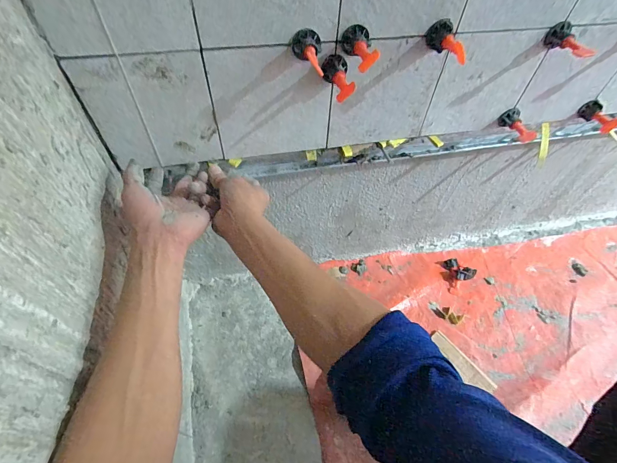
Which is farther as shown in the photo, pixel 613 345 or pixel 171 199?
pixel 613 345

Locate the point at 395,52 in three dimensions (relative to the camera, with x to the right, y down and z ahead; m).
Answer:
(0.106, -0.218, 0.401)

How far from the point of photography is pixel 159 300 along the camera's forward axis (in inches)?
12.03

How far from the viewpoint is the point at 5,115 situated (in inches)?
9.44

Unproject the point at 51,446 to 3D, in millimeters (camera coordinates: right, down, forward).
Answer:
(-179, 149, 228)

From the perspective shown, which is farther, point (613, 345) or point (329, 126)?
point (613, 345)

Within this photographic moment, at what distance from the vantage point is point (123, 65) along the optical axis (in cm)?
34.2

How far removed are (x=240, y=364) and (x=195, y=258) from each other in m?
0.23

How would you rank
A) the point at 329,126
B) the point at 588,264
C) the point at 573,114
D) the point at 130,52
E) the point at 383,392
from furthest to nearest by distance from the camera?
1. the point at 588,264
2. the point at 573,114
3. the point at 329,126
4. the point at 130,52
5. the point at 383,392

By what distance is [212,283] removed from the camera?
29.76 inches

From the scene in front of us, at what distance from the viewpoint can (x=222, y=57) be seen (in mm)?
361

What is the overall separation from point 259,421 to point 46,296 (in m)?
0.48

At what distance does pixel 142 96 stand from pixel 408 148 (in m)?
0.40

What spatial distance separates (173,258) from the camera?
0.34 metres

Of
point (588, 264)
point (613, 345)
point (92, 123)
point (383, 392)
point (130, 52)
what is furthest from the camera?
point (588, 264)

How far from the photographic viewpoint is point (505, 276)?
0.81 metres

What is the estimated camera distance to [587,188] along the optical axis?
0.81 meters

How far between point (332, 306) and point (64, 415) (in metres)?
0.23

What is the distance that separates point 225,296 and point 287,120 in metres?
0.45

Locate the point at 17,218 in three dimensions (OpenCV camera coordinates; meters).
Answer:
(-0.208, -0.009, 0.235)

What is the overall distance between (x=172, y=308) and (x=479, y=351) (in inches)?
25.64

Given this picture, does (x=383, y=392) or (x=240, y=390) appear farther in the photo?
(x=240, y=390)

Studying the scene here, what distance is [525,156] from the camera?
65.2cm
